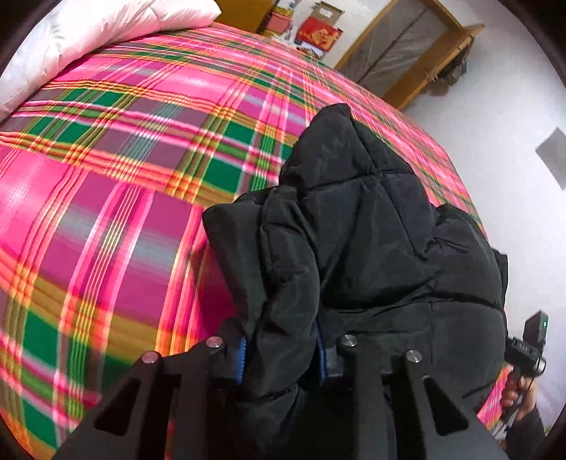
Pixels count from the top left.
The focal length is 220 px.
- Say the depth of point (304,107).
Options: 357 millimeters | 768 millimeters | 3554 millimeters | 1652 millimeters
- 357 millimeters
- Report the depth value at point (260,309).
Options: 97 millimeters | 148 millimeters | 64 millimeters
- 97 millimeters
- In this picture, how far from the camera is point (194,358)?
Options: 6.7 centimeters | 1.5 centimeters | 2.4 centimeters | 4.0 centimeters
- 6.7 centimeters
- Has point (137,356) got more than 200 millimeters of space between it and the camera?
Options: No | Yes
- No
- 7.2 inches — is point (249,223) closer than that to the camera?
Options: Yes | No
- Yes
